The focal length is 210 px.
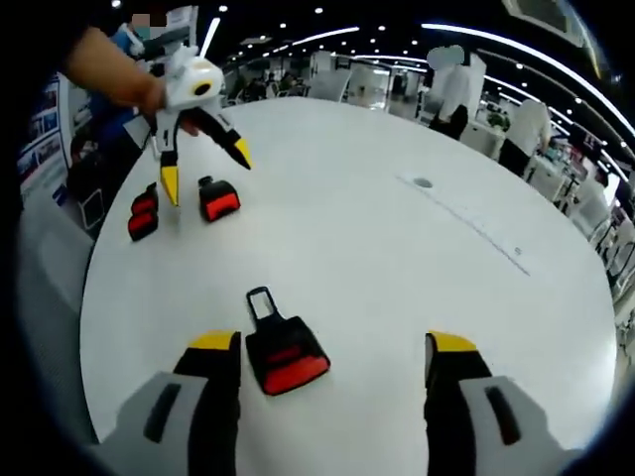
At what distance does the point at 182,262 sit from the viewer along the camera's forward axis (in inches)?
7.93

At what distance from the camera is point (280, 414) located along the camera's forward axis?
0.360 feet

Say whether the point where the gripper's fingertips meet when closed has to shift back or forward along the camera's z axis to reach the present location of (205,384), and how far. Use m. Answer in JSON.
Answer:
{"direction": "back", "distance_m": 0.074}

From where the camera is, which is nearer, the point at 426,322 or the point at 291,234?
the point at 426,322

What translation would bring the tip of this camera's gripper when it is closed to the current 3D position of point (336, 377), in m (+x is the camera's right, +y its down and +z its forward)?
(0.004, 0.039, 0.008)

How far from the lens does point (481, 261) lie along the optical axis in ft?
0.721

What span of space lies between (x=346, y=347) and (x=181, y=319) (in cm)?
15.4

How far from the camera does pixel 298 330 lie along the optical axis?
135mm

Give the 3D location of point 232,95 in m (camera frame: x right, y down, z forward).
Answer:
(-2.540, -4.010, 4.248)

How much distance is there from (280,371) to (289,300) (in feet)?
0.238

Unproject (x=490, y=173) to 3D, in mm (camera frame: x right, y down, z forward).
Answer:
(516, -218, 478)

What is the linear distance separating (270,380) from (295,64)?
7097 mm

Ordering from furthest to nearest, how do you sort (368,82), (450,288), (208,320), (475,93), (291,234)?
(368,82)
(475,93)
(291,234)
(450,288)
(208,320)

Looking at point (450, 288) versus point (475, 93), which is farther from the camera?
point (475, 93)

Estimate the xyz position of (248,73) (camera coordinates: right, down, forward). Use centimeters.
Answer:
(-226.3, -494.5, 432.1)

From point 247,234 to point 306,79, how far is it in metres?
6.708

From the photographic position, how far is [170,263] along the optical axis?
0.651 ft

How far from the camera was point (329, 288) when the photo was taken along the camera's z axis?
0.191m

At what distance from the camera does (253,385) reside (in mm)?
124

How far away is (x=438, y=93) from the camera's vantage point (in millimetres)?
3506

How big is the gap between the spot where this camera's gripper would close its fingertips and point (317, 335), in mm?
36

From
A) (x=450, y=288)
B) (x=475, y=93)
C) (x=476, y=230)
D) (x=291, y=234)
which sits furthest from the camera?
(x=475, y=93)

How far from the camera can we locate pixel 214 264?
0.665 feet

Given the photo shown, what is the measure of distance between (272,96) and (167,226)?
20.142 feet

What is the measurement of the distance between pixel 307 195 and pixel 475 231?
0.266 metres

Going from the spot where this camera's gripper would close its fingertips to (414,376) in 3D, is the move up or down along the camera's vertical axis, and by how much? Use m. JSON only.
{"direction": "down", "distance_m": 0.045}

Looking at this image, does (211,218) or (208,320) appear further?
(211,218)
